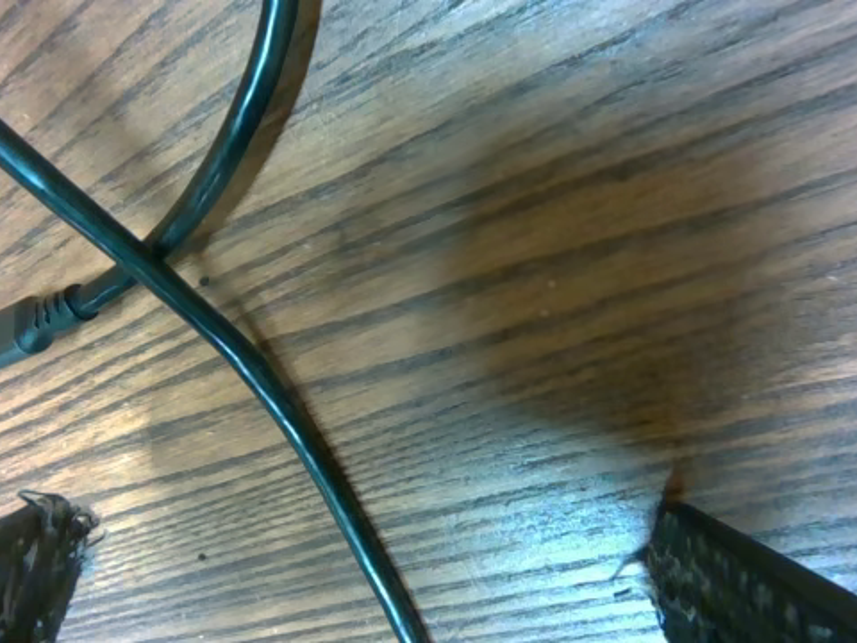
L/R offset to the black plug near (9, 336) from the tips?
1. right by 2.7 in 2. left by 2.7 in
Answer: 2.
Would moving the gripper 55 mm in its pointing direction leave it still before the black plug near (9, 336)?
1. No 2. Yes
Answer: 1.
